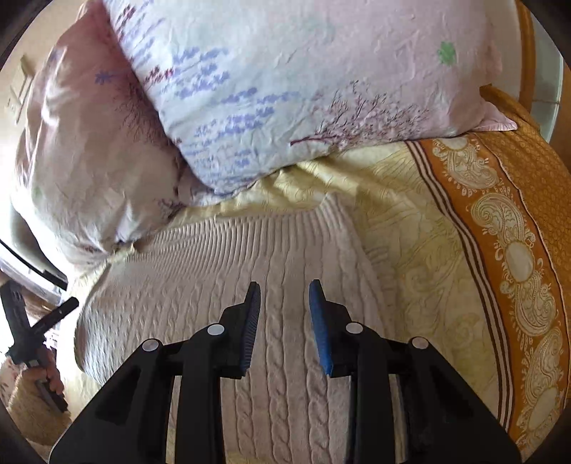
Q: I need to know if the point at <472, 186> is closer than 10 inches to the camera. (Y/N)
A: Y
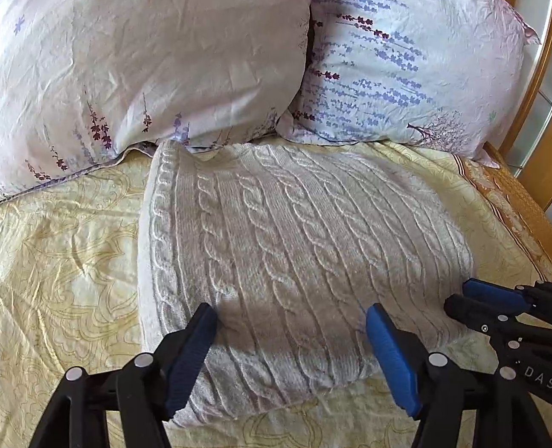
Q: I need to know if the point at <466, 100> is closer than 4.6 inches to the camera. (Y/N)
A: N
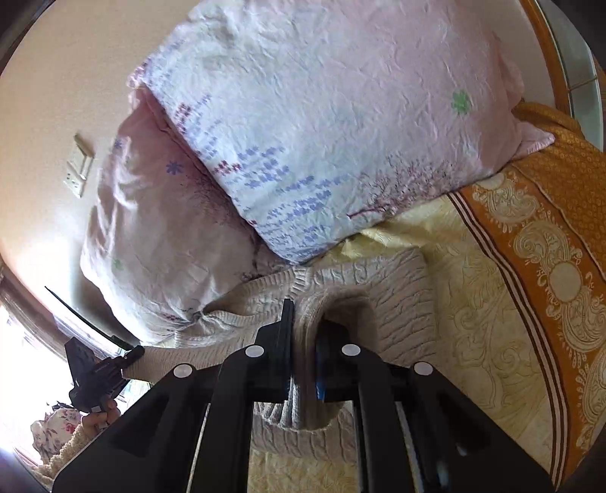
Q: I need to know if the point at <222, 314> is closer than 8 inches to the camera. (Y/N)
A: N
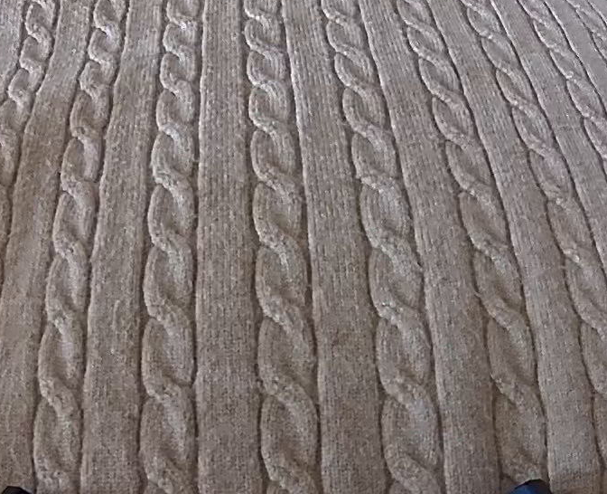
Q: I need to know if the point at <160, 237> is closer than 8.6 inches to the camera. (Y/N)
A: Y
